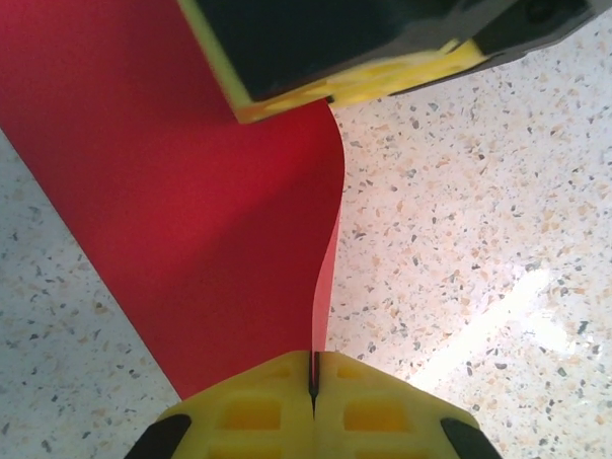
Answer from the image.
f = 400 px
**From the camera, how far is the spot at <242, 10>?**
The spot at <242, 10> sits about 2.6 inches away.

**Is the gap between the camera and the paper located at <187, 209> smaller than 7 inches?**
yes

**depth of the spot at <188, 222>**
5.2 inches.

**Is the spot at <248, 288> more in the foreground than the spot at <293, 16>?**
no

